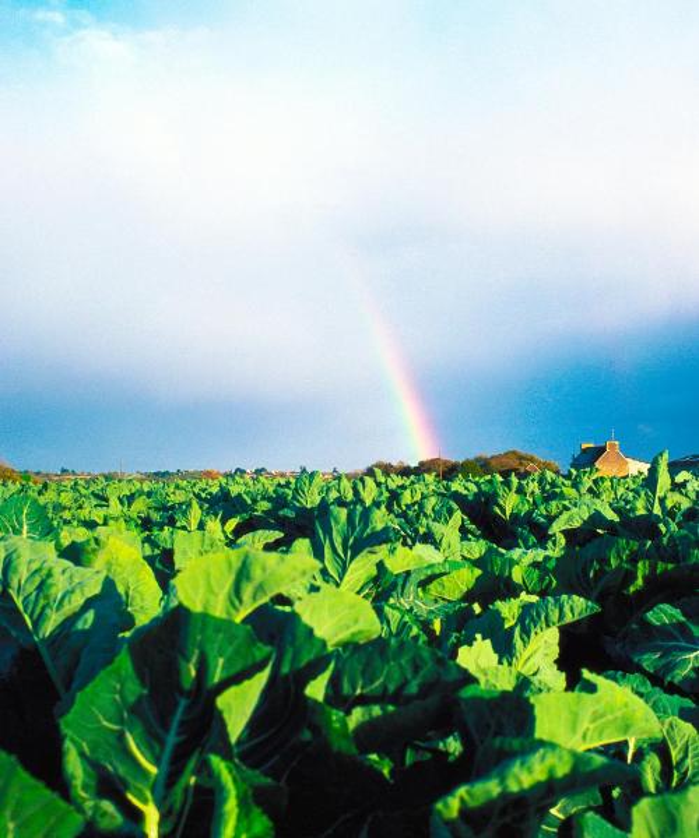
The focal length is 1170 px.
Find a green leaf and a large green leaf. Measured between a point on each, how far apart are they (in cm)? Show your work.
Green leaf: pixel (153, 719), depth ≈ 182.8 cm
Large green leaf: pixel (527, 788), depth ≈ 181.3 cm
Offset across the image ≈ 59.3 cm
Depth offset = 182.8 - 181.3 = 1.5 cm
Straight-line distance = sqrt(offset across the image^2 + depth offset^2) = sqrt(59.3^2 + 1.5^2) = 59.3 cm
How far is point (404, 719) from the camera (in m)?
1.844
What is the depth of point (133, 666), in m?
1.826
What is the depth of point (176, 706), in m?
1.829
